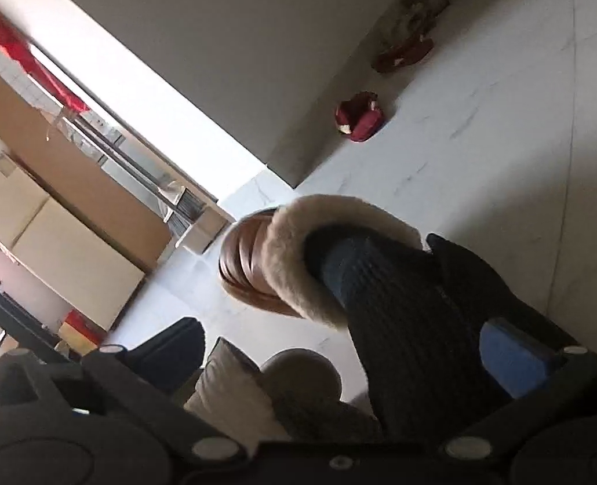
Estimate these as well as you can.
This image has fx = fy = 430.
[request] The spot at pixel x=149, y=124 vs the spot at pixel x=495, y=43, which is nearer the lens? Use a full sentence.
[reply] The spot at pixel x=149, y=124 and the spot at pixel x=495, y=43 differ in depth, and the closer of them is the spot at pixel x=495, y=43.
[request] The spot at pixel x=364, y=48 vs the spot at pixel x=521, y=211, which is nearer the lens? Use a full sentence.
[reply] The spot at pixel x=364, y=48 and the spot at pixel x=521, y=211 differ in depth, and the closer of them is the spot at pixel x=521, y=211.
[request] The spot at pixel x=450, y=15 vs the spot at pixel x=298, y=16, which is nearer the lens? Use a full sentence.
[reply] The spot at pixel x=450, y=15 and the spot at pixel x=298, y=16 differ in depth, and the closer of them is the spot at pixel x=450, y=15.
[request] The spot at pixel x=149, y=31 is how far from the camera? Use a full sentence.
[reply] The distance from the camera to the spot at pixel x=149, y=31 is 94.8 cm.
